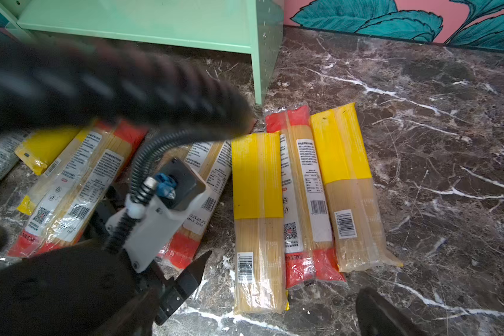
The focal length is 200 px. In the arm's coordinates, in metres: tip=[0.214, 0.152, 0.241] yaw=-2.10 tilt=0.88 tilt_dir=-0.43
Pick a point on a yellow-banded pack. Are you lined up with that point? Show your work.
Yellow-banded pack: pixel (257, 200)
Going straight down, the gripper lands at: (271, 283)
Offset right in the picture ≈ -0.017 m
Offset up in the picture ≈ 0.110 m
Picture right, in the arm's axes = (cos(yaw), sin(yaw)) = (cos(-2.10), sin(-2.10)) = (-0.505, -0.863)
Picture up, in the arm's axes = (-sin(yaw), cos(yaw)) = (0.863, -0.505)
Move = offset right × picture right + offset up × picture up = -0.017 × (-0.505, -0.863) + 0.110 × (0.863, -0.505) = (0.104, -0.041) m
New position = tip + move = (0.214, 0.152) + (0.104, -0.041) = (0.318, 0.111) m
Length of the move = √(0.104² + (-0.041)²) = 0.112 m
Lined up (within 0.02 m)? 0.112 ≥ 0.02, so no
